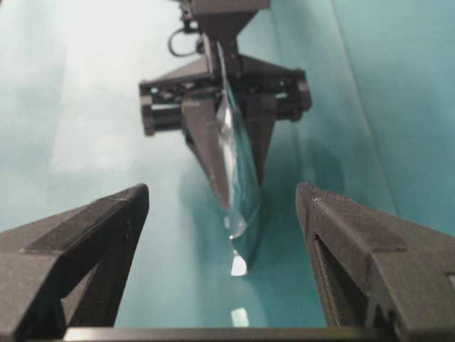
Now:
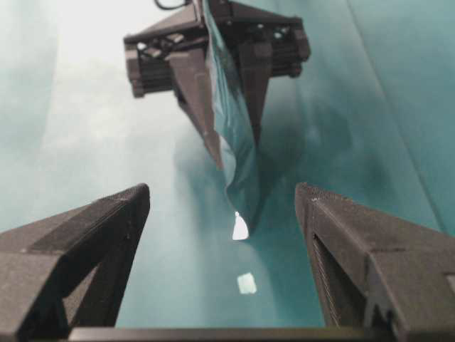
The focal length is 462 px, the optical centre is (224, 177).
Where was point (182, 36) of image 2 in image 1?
[193, 84]
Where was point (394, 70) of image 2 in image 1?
[385, 117]
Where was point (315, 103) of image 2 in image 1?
[311, 145]
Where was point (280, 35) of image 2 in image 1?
[284, 84]
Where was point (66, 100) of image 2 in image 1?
[73, 124]
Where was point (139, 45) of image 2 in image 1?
[153, 90]
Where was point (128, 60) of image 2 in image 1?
[142, 105]
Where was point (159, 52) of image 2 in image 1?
[170, 95]
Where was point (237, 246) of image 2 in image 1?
[235, 281]
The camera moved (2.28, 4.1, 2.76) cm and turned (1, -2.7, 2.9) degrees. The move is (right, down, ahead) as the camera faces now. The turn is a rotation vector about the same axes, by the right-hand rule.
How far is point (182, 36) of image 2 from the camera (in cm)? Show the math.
Same point in image 1: (193, 84)
Lens distortion: small
Corrected for the turn = (193, 84) rotated by (-1, 2.7, -2.9) degrees = (210, 94)
Disparity in y = 94 - 36 = 58 px
Pixels from centre = 94 - 177 = -83 px
Depth = (focal length * move down - pixels from centre * move ahead) / disparity = (462 * 4.1 - (-83) * 2.76) / 58 = (1894.2 - (-229.08)) / 58 = 2123.28 / 58 = 36.6 cm
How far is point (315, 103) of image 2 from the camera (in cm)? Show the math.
Same point in image 1: (311, 145)
Lens distortion: small
Corrected for the turn = (311, 145) rotated by (-1, 2.7, -2.9) degrees = (332, 148)
Disparity in y = 148 - 103 = 45 px
Pixels from centre = 148 - 177 = -29 px
Depth = (focal length * move down - pixels from centre * move ahead) / disparity = (462 * 4.1 - (-29) * 2.76) / 45 = (1894.2 - (-80.04)) / 45 = 1974.24 / 45 = 43.9 cm
